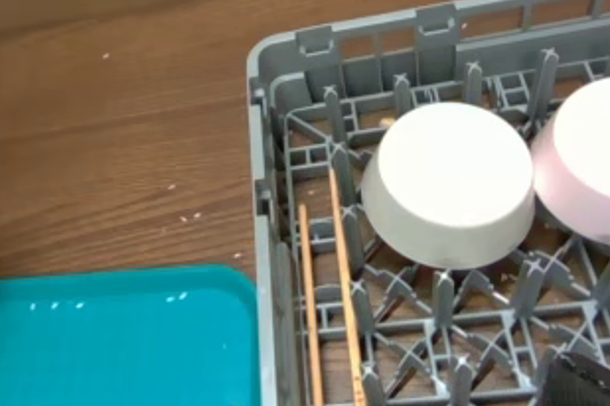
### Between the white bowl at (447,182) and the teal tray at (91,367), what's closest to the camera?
The white bowl

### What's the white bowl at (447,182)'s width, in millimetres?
108 mm

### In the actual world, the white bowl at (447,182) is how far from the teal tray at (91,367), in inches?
12.0 in

